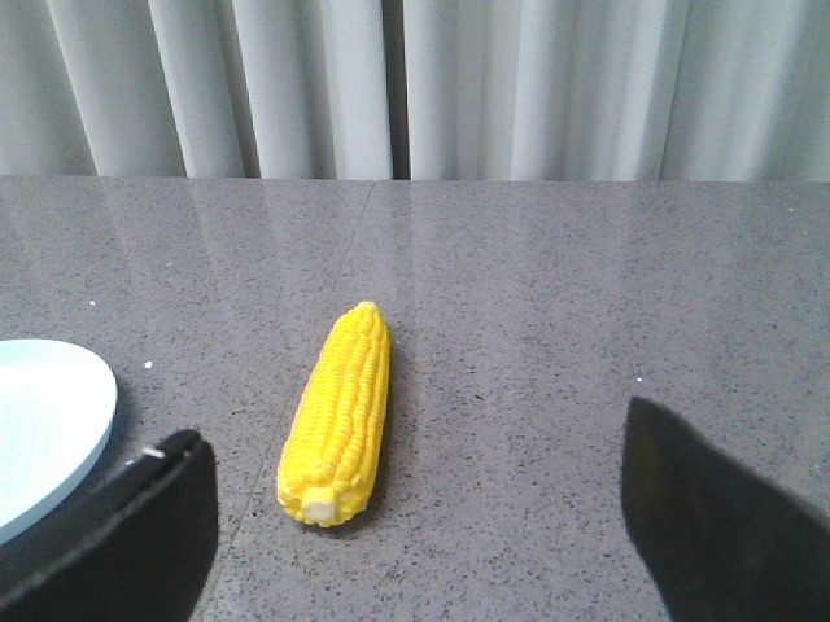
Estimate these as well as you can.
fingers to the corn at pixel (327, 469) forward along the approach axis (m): 0.16
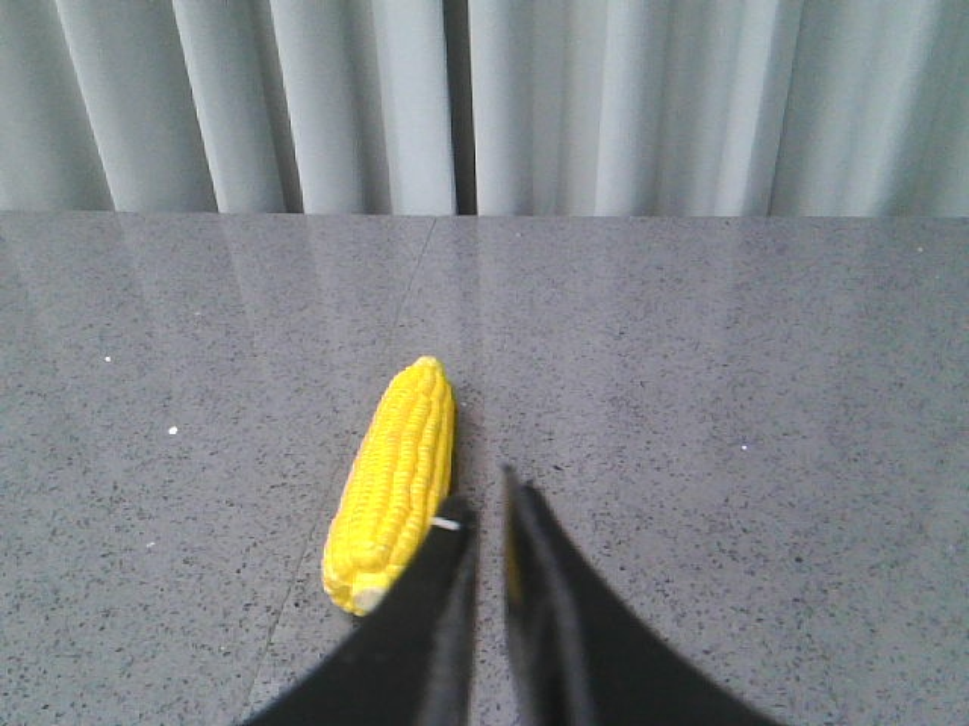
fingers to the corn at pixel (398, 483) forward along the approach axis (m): 0.19
